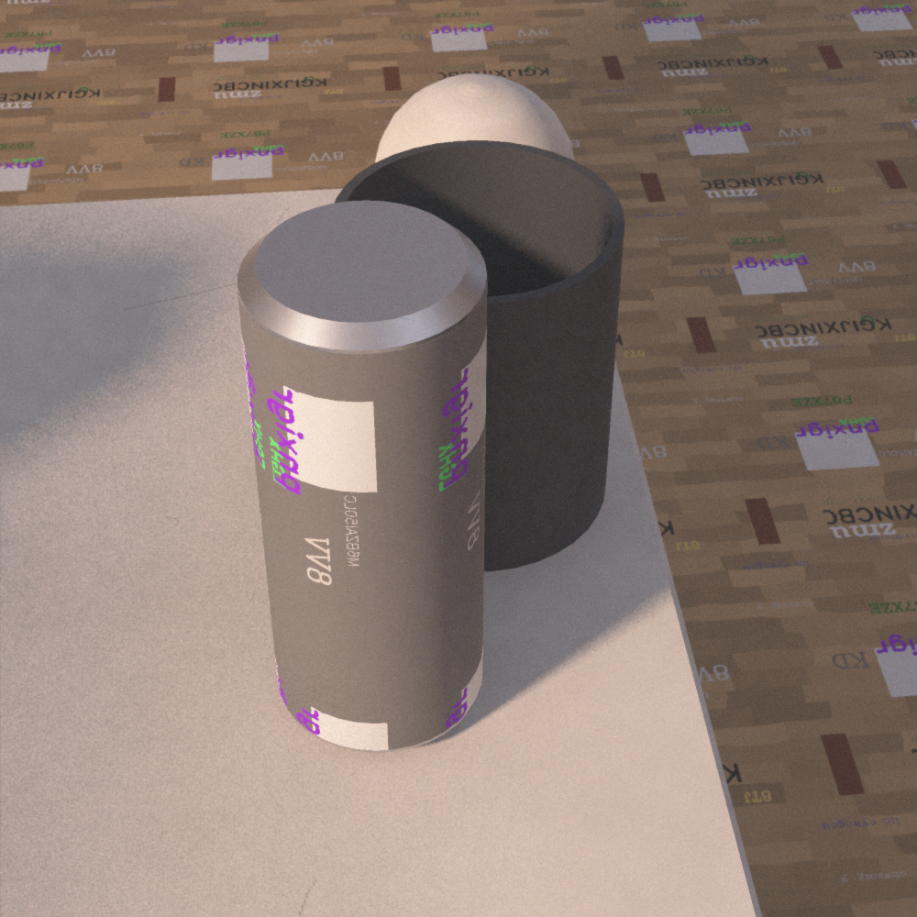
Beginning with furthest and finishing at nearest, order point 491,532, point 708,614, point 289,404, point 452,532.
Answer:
point 708,614 > point 491,532 > point 452,532 > point 289,404

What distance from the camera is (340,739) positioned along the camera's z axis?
0.43m

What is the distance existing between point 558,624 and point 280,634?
0.09 metres

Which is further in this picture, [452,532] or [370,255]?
[452,532]

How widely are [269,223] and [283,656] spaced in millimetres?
232

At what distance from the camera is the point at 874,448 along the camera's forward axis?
66.40 inches

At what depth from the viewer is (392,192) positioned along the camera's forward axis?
1.589 ft

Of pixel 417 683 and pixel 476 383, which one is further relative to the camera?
pixel 417 683

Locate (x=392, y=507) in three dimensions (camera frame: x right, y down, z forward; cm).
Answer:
(-1.4, 1.1, 38.3)

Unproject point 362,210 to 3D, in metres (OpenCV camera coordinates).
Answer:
(-0.021, -0.054, 0.385)

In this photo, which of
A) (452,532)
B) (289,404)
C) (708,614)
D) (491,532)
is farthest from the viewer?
(708,614)

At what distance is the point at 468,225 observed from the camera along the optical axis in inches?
19.74

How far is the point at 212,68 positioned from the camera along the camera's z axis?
2249mm

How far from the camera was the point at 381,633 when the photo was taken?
0.41 m

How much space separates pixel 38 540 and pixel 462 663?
0.14m

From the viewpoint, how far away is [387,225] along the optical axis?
38.0 cm

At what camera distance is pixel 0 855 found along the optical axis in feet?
1.37

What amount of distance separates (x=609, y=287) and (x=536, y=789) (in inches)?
5.04

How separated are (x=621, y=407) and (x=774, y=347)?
1.30 meters

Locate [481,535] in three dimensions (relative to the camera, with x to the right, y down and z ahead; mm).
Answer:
(6, 18, 416)

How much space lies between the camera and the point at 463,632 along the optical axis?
424 millimetres

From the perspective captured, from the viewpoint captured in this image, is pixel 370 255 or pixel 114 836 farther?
pixel 114 836

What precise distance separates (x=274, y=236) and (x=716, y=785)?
0.17 meters
